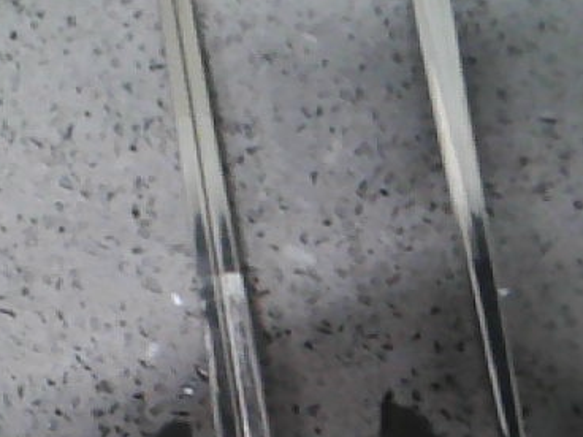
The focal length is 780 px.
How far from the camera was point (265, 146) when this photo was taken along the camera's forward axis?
0.174 meters

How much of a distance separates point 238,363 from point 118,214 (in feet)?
0.138

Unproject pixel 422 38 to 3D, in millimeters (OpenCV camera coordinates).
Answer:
(29, -40, 177)

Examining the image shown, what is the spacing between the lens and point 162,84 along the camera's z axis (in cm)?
17.6

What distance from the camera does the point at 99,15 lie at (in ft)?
0.588

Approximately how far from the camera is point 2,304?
0.550 feet

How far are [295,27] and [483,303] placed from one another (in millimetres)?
74

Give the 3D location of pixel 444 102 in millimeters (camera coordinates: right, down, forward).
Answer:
(34, -26, 175)

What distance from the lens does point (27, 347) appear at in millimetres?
166

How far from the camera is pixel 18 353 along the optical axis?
0.166 metres

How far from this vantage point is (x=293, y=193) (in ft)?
0.563

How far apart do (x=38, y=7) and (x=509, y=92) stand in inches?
4.22

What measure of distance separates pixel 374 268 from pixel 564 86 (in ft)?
0.190

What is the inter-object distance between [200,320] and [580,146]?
9.1 cm

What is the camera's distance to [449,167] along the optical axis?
0.172 metres

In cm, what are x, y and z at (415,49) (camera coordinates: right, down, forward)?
(2.8, -3.7, 17.7)

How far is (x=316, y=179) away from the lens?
0.172m

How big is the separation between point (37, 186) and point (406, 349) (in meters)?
0.088
